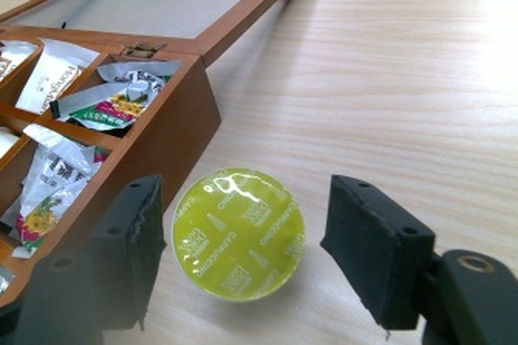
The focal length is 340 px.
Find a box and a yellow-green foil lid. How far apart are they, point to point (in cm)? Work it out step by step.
Box: pixel (175, 138), depth ≈ 18.2 cm
Yellow-green foil lid: pixel (238, 232), depth ≈ 13.3 cm
Offset across the image ≈ 5.3 cm
Depth offset = 18.2 - 13.3 = 4.9 cm
Distance = √(offset across the image² + depth offset²) = √(5.3² + 4.9²) = 7.2 cm
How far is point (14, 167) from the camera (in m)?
0.175
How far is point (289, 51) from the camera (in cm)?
24.6
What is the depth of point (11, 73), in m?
0.227
